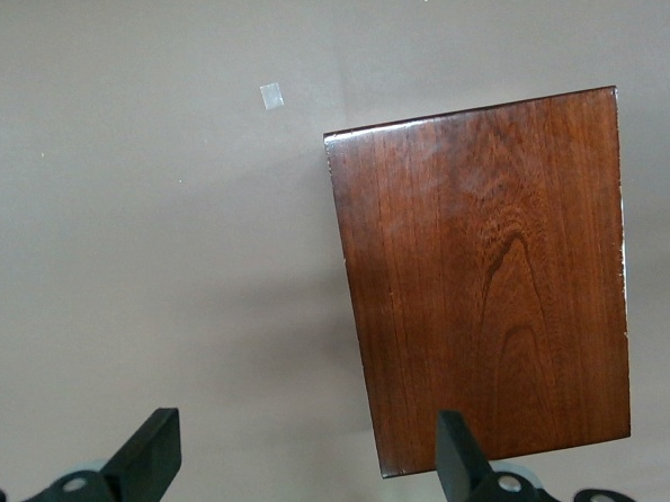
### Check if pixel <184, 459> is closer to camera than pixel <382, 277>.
no

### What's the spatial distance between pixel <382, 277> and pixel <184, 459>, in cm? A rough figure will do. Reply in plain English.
Around 48 cm.

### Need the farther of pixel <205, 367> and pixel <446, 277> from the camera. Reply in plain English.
The more distant is pixel <205, 367>.

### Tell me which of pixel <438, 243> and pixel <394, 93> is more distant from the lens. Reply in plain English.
Pixel <394, 93>, I'd say.

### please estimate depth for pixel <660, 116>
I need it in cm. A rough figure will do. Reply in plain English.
Pixel <660, 116> sits about 58 cm away.

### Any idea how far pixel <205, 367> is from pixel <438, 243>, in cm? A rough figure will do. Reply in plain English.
The distance is about 41 cm.

